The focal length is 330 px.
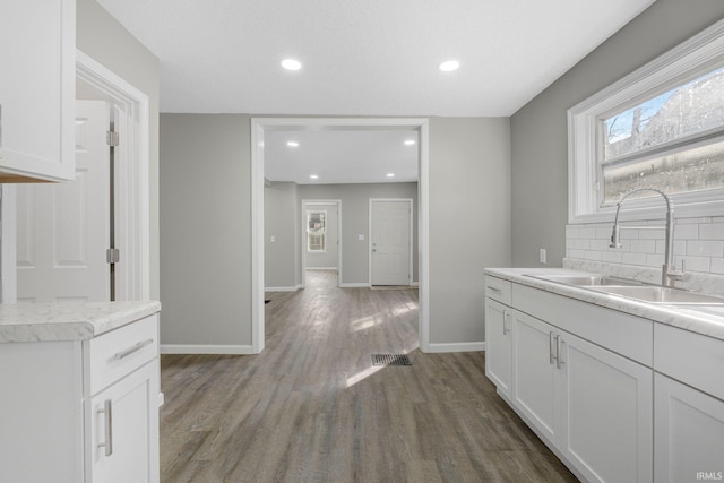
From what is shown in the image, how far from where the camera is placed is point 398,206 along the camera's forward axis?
25.6 ft

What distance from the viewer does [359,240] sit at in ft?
25.6

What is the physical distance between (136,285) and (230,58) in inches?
63.6

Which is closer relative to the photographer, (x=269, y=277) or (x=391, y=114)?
(x=391, y=114)

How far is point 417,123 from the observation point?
127 inches

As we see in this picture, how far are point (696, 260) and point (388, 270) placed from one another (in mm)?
6382

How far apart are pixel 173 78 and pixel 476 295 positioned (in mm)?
3253

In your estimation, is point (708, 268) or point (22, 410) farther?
point (708, 268)

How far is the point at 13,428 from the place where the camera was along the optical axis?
2.83 feet

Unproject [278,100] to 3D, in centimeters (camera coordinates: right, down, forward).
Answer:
(-73, -124, 287)

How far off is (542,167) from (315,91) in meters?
2.00

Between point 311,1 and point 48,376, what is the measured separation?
1.89m

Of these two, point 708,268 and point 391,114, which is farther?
point 391,114

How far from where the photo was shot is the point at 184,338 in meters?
3.16

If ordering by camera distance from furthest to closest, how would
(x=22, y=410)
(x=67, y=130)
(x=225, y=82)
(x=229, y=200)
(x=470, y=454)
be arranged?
(x=229, y=200), (x=225, y=82), (x=470, y=454), (x=67, y=130), (x=22, y=410)

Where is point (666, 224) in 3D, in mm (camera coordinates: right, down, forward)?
(1429, -80, 1527)

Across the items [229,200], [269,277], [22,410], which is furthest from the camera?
[269,277]

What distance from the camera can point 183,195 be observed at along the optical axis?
3.15 metres

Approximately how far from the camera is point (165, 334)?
316cm

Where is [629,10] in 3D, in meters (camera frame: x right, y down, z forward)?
(1.44, -1.24, 1.76)

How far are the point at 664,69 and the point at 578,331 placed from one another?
4.73 feet

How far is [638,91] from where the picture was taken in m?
1.87

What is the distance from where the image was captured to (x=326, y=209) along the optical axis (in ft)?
37.3
